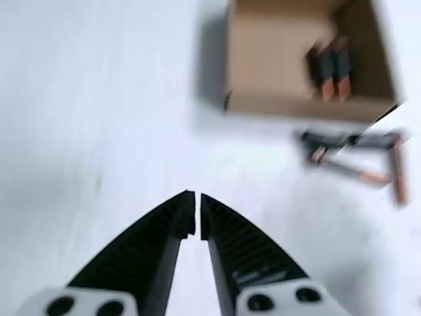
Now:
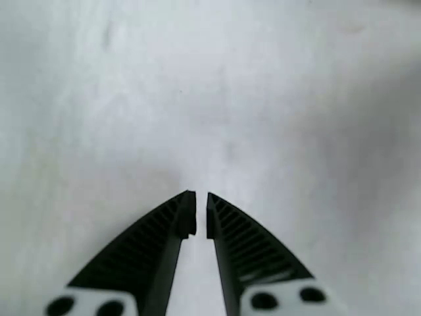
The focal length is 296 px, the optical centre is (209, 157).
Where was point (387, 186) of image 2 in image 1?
hidden
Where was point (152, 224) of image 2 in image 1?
on the gripper
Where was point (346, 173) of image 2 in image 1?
hidden
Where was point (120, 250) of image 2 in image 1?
on the gripper
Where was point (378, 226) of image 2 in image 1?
hidden
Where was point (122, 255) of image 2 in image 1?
on the gripper
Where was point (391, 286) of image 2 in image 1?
out of view
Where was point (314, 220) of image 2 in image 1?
hidden
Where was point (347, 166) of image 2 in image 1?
hidden
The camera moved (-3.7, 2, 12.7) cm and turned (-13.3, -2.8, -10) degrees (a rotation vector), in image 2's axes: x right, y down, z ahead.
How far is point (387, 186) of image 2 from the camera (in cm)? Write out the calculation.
Match in image 1: hidden, so can't triangulate
Depth by eye: about 20.2 cm
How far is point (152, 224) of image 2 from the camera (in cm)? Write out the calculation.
Match in image 1: it moves with the camera, so can't triangulate
Depth by eye: about 10.8 cm
